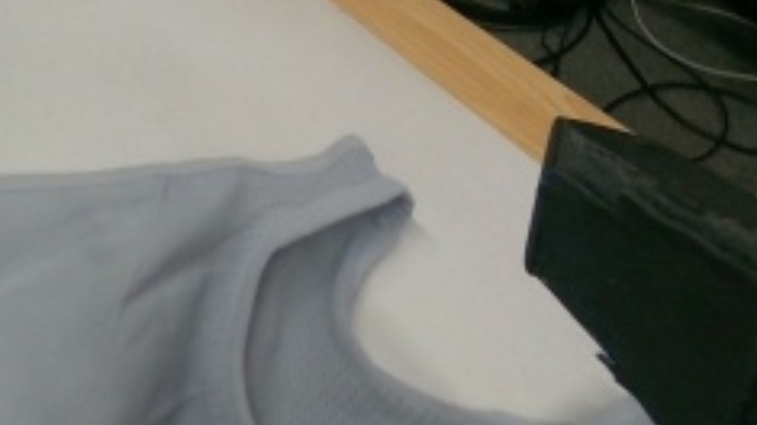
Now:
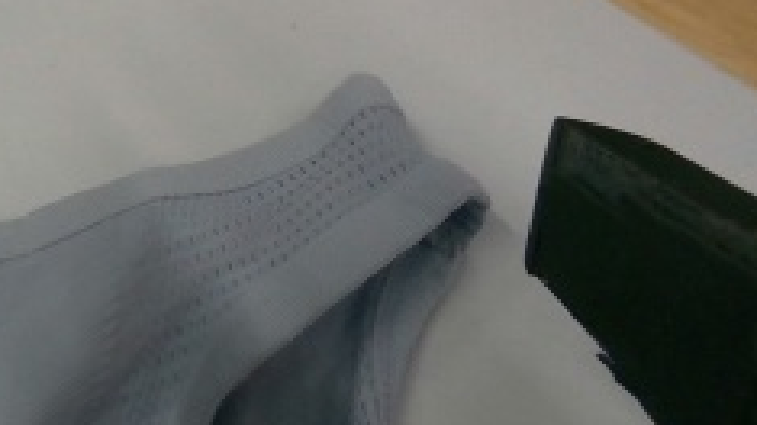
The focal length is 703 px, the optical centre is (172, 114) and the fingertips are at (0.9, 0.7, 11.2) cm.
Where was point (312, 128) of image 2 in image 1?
[319, 158]
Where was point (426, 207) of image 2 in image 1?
[375, 193]
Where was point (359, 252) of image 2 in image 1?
[326, 212]
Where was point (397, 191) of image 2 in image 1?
[359, 187]
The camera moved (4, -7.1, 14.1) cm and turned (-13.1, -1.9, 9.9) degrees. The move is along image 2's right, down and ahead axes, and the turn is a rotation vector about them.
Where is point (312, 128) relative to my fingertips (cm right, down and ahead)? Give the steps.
Same point in image 1: (319, 158)
Lens distortion: small
Corrected for the turn = (319, 158) rotated by (13.1, 1.9, -9.9) degrees = (337, -32)
Parallax in y = -32 - 128 = -160 px
Pixels from centre = -32 - 114 = -146 px
Depth = (focal length * move down - pixels from centre * move ahead) / parallax = (703 * (-7.1) - (-146) * 14.1) / (-160) = (-4991.3 - (-2058.6)) / (-160) = -2932.7 / (-160) = 18.3 cm
Right of the camera = (x - centre x) * depth / focal length = (312 - 172) * 18.3 / 703 = 3.6 cm
Down from the camera = (y - centre y) * depth / focal length = (128 - 114) * 18.3 / 703 = 0.4 cm
Offset = (right, down, depth) - fingertips = (3.6, 0.4, 18.3) - (0.9, 0.7, 11.2) = (2.7, -0.3, 7.1) cm
Between the fingers? no
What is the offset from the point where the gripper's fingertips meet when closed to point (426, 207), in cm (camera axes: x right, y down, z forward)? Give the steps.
Same point in image 1: (375, 193)
Lens distortion: small
Corrected for the turn = (375, 193) rotated by (13.1, 1.9, -9.9) degrees = (399, -7)
Parallax in y = -7 - 207 = -214 px
Pixels from centre = -7 - 114 = -121 px
Depth = (focal length * move down - pixels from centre * move ahead) / parallax = (703 * (-7.1) - (-121) * 14.1) / (-214) = (-4991.3 - (-1706.1)) / (-214) = -3285.2 / (-214) = 15.4 cm
Right of the camera = (x - centre x) * depth / focal length = (426 - 172) * 15.4 / 703 = 5.6 cm
Down from the camera = (y - centre y) * depth / focal length = (207 - 114) * 15.4 / 703 = 2.0 cm
Offset = (right, down, depth) - fingertips = (5.6, 2.0, 15.4) - (0.9, 0.7, 11.2) = (4.7, 1.3, 4.2) cm
Between the fingers? no
